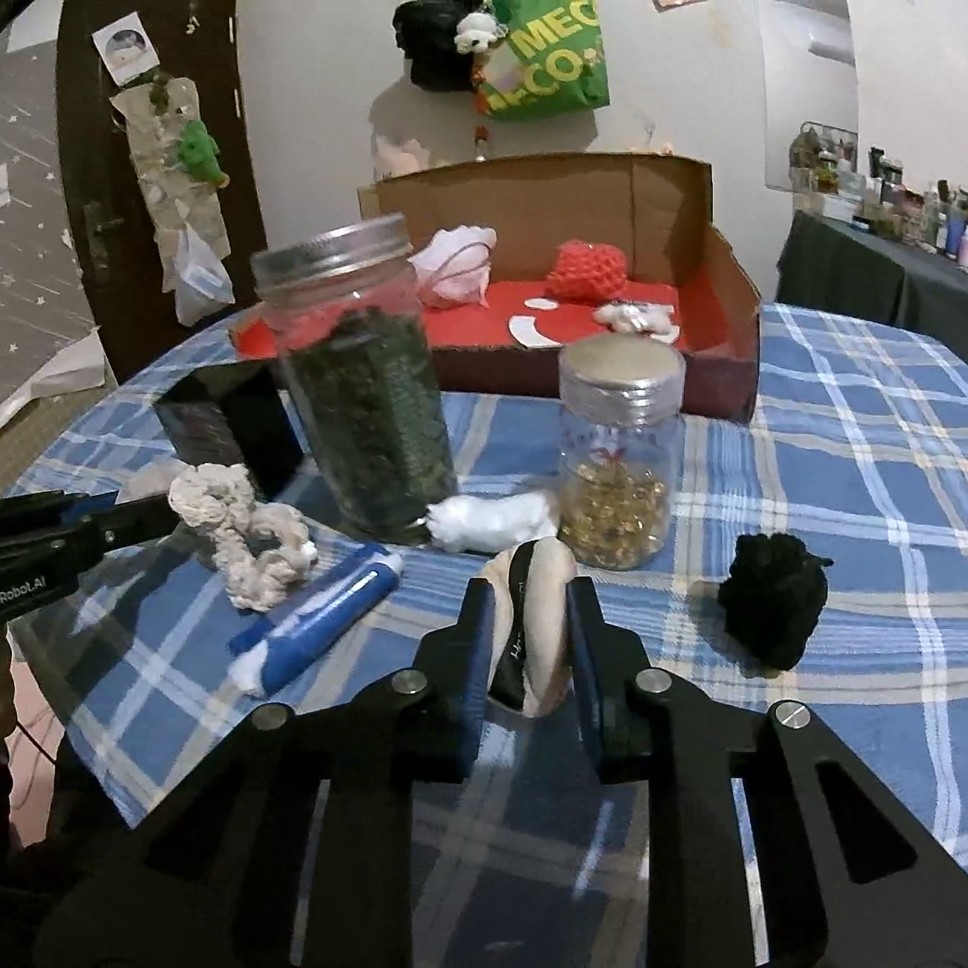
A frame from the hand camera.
Is the small jar located at column 619, row 381 more than 0.8 inches in width? Reply YES or NO.
YES
What depth does the camera see the blue tube located at column 304, row 626 at (inches)?
about 5.6 inches
